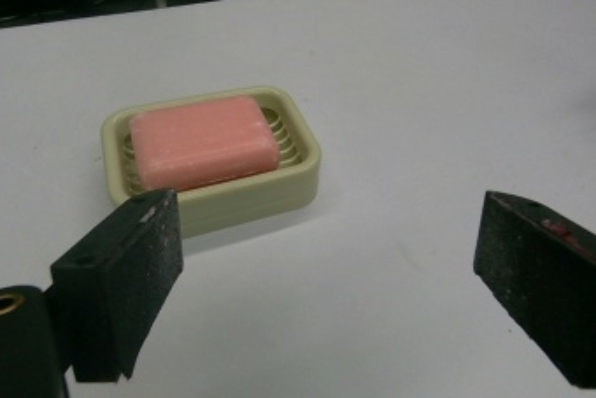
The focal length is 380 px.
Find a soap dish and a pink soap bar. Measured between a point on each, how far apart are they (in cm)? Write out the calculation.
Soap dish: at (237, 200), depth ≈ 21.3 cm
Pink soap bar: at (204, 142), depth ≈ 20.8 cm
Difference in the image plane ≈ 3.6 cm
Depth difference = 21.3 - 20.8 = 0.5 cm
Distance = √(difference in the image plane² + depth difference²) = √(3.6² + 0.5²) = 3.6 cm
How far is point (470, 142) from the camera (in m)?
0.295
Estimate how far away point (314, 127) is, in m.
0.291
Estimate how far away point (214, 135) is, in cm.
21.2
